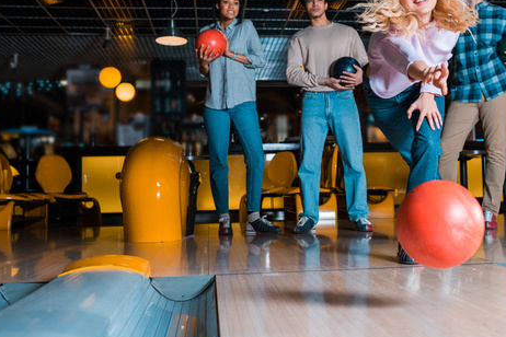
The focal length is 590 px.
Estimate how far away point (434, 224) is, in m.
1.374
